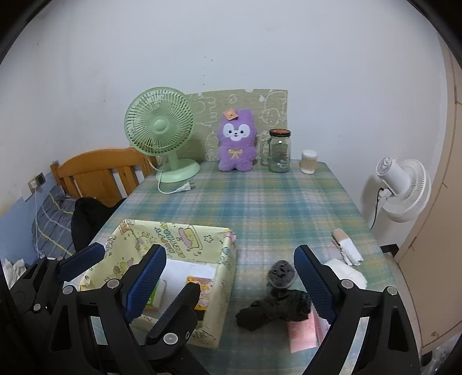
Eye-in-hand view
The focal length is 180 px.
In image terms, the vertical direction the pink pack at (306, 332) must move to reach the green fan at (160, 133) is up.
The green fan at (160, 133), when compared with the pink pack at (306, 332) in the photo, sits on the left.
The horizontal direction the purple plush at (237, 141) must move in the image to reach the green fan at (160, 133) is left.
